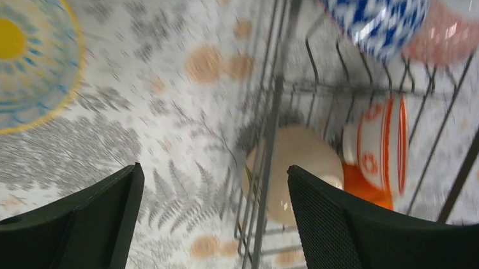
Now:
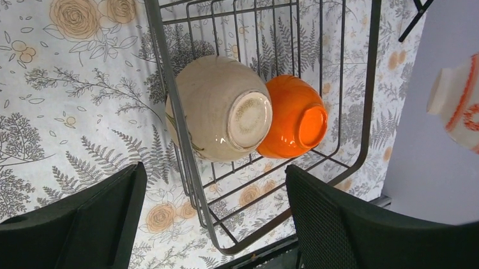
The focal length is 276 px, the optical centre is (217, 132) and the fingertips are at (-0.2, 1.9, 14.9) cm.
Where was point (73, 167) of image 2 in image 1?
[154, 184]
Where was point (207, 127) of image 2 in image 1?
[279, 193]
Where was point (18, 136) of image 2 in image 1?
[127, 146]
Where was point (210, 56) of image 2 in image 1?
[301, 128]
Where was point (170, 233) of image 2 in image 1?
[206, 263]
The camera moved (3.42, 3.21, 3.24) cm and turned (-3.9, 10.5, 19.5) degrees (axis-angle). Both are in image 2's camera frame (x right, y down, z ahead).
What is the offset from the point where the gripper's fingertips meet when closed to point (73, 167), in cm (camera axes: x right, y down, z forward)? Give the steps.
Match in image 1: (154, 184)
Lens distortion: small
Without the rotation = (154, 184) rotated by (3.9, -10.5, -19.5) degrees = (119, 195)
Shift in x = 119 - 73 = 46 px
Pixels from centre = 119 - 217 = -98 px
Depth = (focal length * move right - pixels from centre * move ahead) / shift = (276 * 3.42 - (-98) * 3.24) / 46 = (943.92 - (-317.52)) / 46 = 1261.44 / 46 = 27.4 cm
Right of the camera ~ -14.5 cm
Down from the camera ~ 3.6 cm
From the fingertips = (right, down, depth) - fingertips = (-14.5, 3.6, 27.4) - (-0.2, 1.9, 14.9) = (-14.3, 1.7, 12.5) cm
Would closing now pinch that exact spot? no
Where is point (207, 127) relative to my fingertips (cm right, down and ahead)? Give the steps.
Match in image 1: (279, 193)
Lens distortion: small
Without the rotation = (279, 193) rotated by (3.9, -10.5, -19.5) degrees = (241, 158)
Shift in x = 241 - 207 = 34 px
Pixels from centre = 241 - 217 = 24 px
Depth = (focal length * move right - pixels from centre * move ahead) / shift = (276 * 3.42 - 24 * 3.24) / 34 = (943.92 - 77.76) / 34 = 866.16 / 34 = 25.5 cm
Right of the camera = (x - centre x) * depth / focal length = (207 - 217) * 25.5 / 276 = -0.9 cm
Down from the camera = (y - centre y) * depth / focal length = (127 - 132) * 25.5 / 276 = -0.5 cm
From the fingertips = (right, down, depth) - fingertips = (-0.9, -0.5, 25.5) - (-0.2, 1.9, 14.9) = (-0.7, -2.4, 10.6) cm
Would closing now pinch that exact spot? no
